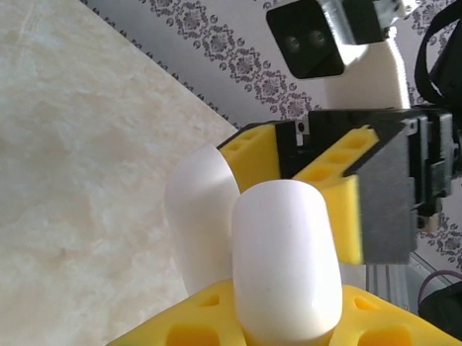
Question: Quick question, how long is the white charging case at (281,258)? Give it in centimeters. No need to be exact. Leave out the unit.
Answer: 3

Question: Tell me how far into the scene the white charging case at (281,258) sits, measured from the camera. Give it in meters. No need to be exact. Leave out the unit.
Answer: 0.07

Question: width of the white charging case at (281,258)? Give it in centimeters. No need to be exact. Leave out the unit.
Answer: 2

